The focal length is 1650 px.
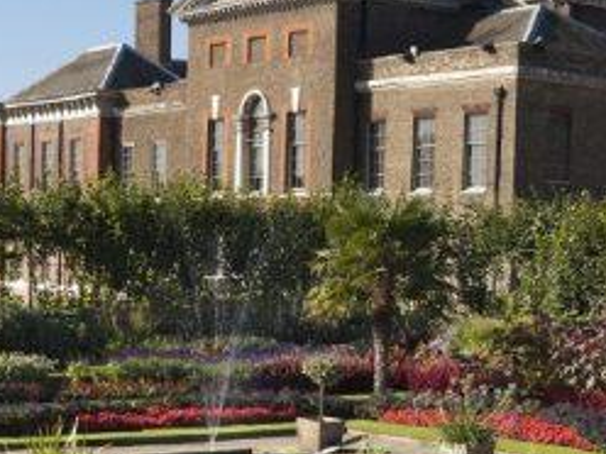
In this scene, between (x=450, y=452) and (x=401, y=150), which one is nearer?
(x=450, y=452)

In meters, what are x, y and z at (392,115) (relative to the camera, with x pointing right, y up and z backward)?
(2.46, 3.06, -45.64)

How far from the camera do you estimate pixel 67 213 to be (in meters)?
35.5

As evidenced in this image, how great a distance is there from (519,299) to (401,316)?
17.1 feet

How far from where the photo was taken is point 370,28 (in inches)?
1832

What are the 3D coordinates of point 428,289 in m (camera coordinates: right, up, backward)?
(1.98, -0.98, -25.96)

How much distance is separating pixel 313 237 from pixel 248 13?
12913mm

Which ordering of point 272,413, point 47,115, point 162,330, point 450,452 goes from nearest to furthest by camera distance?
point 450,452, point 272,413, point 162,330, point 47,115

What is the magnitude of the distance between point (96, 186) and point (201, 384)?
42.3 ft

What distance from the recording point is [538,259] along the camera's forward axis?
37123mm

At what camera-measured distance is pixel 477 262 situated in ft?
126

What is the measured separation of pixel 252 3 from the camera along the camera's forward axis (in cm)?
4860

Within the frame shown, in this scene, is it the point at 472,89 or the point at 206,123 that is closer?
the point at 472,89

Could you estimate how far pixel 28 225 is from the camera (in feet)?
115

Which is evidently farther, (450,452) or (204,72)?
(204,72)

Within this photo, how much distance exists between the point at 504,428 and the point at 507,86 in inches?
862

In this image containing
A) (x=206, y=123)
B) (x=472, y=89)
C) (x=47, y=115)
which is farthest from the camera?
(x=47, y=115)

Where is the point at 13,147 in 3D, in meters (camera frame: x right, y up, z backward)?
(-11.05, 3.02, -63.04)

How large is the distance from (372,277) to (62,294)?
42.8 ft

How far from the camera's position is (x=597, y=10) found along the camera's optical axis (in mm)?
48007

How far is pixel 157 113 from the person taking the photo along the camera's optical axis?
181 ft

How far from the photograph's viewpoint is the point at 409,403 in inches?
935

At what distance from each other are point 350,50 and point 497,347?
918 inches
